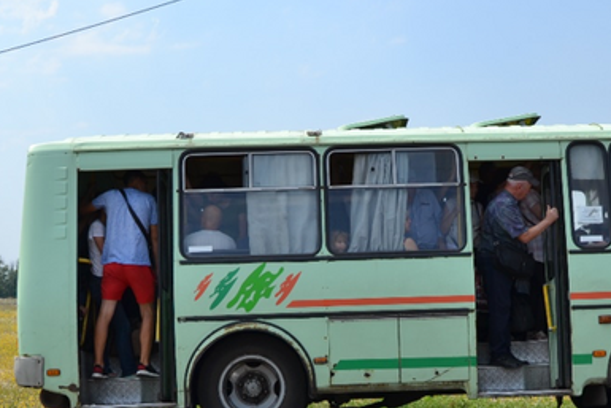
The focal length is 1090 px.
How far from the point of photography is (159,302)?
33.8 feet

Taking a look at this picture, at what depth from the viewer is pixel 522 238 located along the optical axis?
1010cm

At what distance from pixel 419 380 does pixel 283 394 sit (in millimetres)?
1271

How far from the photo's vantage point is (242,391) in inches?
396

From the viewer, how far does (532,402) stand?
44.4 ft

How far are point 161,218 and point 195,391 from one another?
65.1 inches

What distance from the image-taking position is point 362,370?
1000cm

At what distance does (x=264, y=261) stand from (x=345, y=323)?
0.94 meters

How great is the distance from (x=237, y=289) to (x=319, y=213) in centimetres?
104

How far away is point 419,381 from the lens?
32.8ft

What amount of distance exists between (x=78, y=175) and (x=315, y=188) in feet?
7.17

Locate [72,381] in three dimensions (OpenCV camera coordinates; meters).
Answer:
(-2.12, 1.62, 10.00)

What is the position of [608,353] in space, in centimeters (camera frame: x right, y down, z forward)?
(283, 139, 998)

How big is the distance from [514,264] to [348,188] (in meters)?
1.74

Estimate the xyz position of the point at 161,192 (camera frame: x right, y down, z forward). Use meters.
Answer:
(-1.35, -0.10, 10.36)

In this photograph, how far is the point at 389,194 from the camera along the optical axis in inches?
401

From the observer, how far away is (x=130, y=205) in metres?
10.3

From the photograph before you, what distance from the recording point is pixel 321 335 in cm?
998
